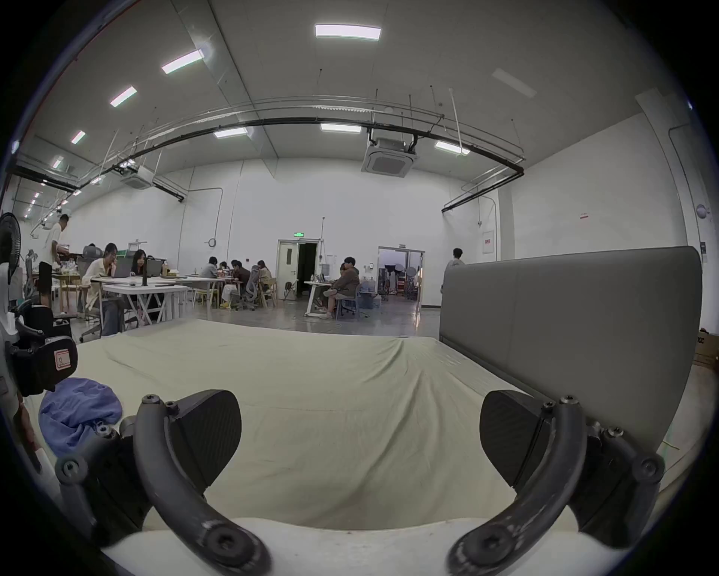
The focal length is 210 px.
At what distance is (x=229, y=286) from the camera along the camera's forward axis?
4.32 metres

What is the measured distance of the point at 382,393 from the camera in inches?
25.95

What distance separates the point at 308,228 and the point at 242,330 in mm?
6243

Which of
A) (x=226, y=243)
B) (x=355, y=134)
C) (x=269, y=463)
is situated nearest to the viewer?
(x=269, y=463)

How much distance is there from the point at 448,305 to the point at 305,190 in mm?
7083

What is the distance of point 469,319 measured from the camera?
1.07m

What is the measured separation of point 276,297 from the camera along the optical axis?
625.9cm

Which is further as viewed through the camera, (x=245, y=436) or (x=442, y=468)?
(x=245, y=436)

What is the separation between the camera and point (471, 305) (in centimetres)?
106.0

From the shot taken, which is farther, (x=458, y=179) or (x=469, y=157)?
(x=458, y=179)

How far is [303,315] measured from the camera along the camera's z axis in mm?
4582

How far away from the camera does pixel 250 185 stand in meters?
6.65

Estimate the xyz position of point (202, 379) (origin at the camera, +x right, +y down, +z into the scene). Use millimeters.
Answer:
(-541, 315, 561)

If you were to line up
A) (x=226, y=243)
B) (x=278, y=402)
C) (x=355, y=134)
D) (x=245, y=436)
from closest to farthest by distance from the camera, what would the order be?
(x=245, y=436)
(x=278, y=402)
(x=355, y=134)
(x=226, y=243)

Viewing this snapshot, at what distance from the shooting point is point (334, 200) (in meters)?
7.05

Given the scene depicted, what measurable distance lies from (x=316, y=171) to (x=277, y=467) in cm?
817.4

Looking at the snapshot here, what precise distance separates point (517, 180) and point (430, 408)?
891.2 centimetres

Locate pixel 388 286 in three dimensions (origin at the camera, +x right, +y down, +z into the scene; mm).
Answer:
(1068, -54, 7753)

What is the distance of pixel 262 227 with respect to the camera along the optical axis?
267.41 inches

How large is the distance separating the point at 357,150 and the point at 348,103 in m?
2.58

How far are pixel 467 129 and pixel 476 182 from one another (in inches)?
138.67

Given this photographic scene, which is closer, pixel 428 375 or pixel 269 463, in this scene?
pixel 269 463

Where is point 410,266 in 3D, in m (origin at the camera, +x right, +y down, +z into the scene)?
(1.929, -0.811, 7.784)
